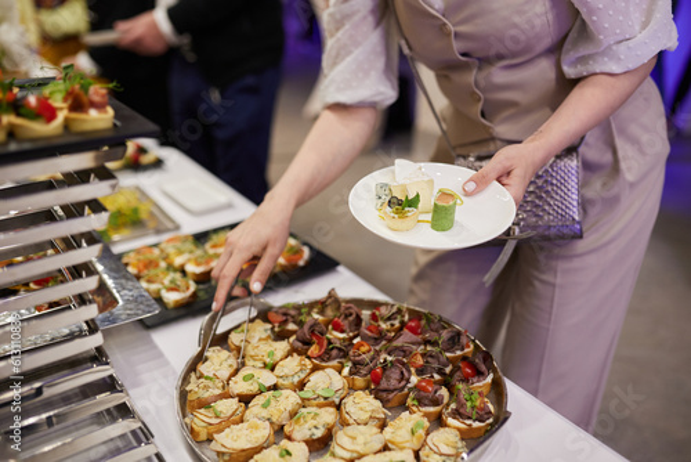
how far away is the square white plate at pixel (198, 195) from the camera in this shot
Options: 0.79 meters | 1.72 meters | 3.73 meters | 0.36 meters
1.72 meters
Which is the more faraway one, the beige trouser at pixel (557, 287) or the white ceramic plate at pixel (469, 215)?
Options: the white ceramic plate | the beige trouser
the beige trouser
closer to camera: the toasted bread slice at pixel (274, 408) or the black serving tray at pixel (209, 289)?
Options: the toasted bread slice | the black serving tray
the toasted bread slice
Okay, and how long is the white ceramic plate at pixel (469, 215)?
Options: 0.18 meters | 0.09 meters
0.18 meters
